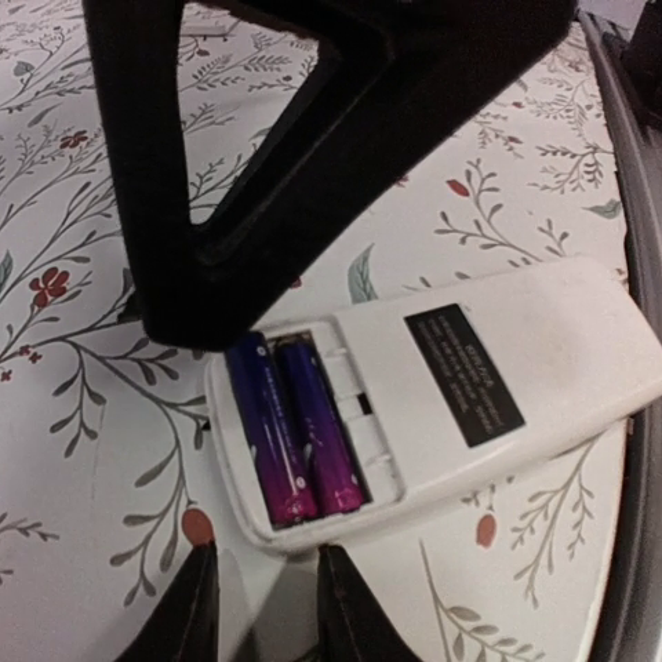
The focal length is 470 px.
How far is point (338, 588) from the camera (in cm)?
7.3
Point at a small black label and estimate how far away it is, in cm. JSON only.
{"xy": [480, 400], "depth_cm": 10.2}
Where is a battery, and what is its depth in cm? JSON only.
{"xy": [277, 454], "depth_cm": 9.7}
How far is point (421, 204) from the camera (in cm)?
16.5
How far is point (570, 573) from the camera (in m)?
0.092
